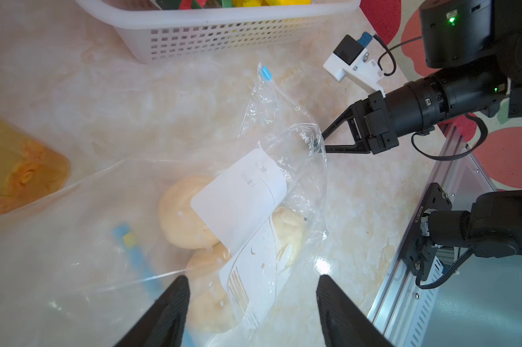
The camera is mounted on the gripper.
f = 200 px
Q: If a printed copy of the photo were rotated by 180 degrees twice, where would the white basket located at (159, 34) be, right or left?
[A] right
[B] left
A: [B] left
Q: If a crop mistakenly cut the part of the white basket located at (159, 34) out of the photo, which half was removed, left or right?
[A] left
[B] right
A: [A] left
